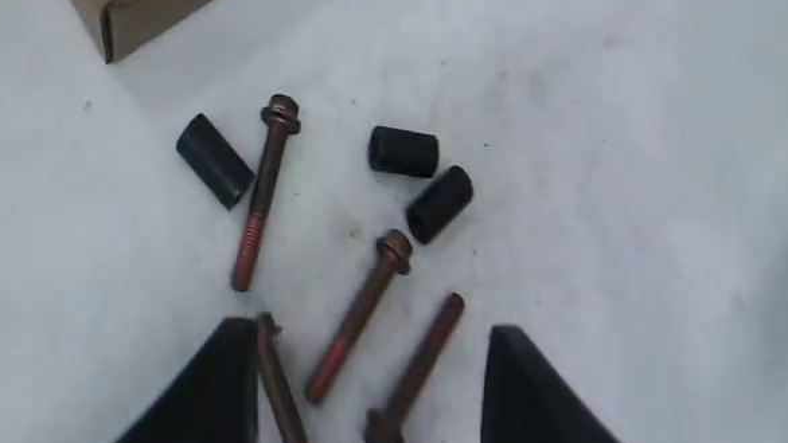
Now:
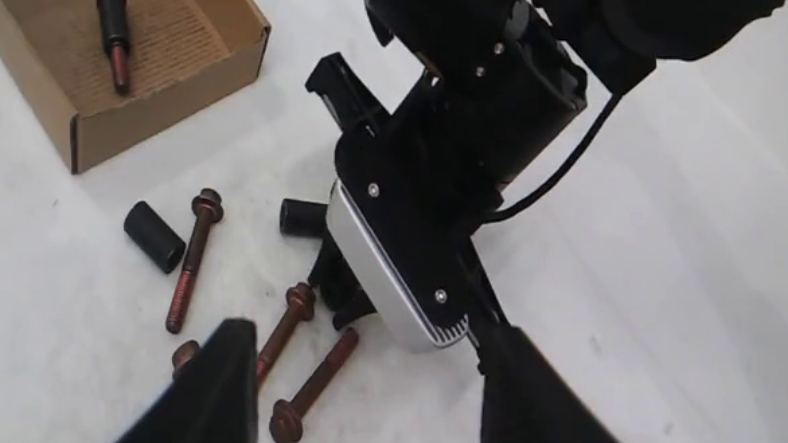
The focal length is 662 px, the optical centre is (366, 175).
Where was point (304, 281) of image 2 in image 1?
[400, 224]
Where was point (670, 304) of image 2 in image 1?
out of view
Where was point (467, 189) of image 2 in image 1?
moved
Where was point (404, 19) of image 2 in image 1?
moved
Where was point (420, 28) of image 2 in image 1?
moved
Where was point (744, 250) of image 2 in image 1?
out of view
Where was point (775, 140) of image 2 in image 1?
out of view
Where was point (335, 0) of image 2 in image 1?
out of view
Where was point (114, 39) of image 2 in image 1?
out of view
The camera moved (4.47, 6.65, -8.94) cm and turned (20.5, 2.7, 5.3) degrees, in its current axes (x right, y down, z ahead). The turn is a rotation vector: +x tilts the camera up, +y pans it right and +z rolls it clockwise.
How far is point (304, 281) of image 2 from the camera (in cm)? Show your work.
In image 1: (400, 224)
Lens distortion: small
Corrected for the turn = (400, 224) rotated by (-20.5, -2.7, -5.3) degrees = (387, 477)
Shift in y = 477 - 281 = 196 px
Pixels from centre = 477 - 175 = 302 px
Depth = (focal length * move down - pixels from centre * move ahead) / shift = (662 * 6.65 - 302 * (-8.94)) / 196 = (4402.3 - (-2699.88)) / 196 = 7102.18 / 196 = 36.2 cm
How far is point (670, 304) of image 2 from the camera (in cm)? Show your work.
In image 1: out of view, so can't triangulate
Depth: about 42.2 cm
